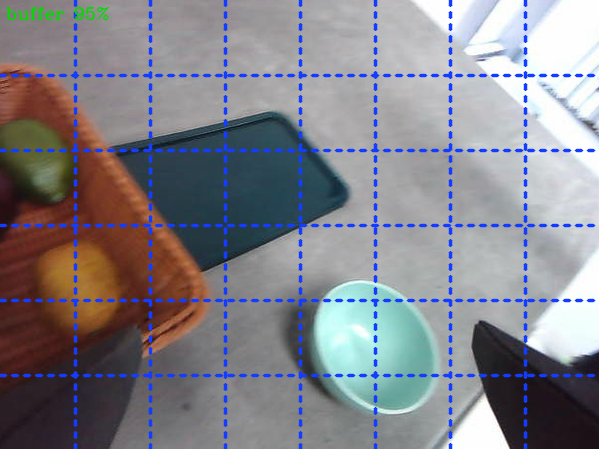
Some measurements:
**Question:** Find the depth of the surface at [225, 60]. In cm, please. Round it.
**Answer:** approximately 64 centimetres

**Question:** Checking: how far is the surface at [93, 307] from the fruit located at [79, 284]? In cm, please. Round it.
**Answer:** approximately 2 centimetres

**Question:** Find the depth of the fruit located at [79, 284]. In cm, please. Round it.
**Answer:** approximately 33 centimetres

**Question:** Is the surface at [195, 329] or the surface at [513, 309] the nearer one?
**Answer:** the surface at [195, 329]

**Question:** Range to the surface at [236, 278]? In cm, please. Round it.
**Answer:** approximately 44 centimetres

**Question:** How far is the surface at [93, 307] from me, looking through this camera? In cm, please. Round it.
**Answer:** approximately 33 centimetres

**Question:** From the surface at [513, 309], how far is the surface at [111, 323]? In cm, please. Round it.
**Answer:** approximately 47 centimetres

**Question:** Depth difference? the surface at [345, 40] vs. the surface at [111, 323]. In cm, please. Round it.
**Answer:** approximately 44 centimetres

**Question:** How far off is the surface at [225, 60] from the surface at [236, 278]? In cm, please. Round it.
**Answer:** approximately 35 centimetres

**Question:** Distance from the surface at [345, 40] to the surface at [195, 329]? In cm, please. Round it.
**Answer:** approximately 61 centimetres

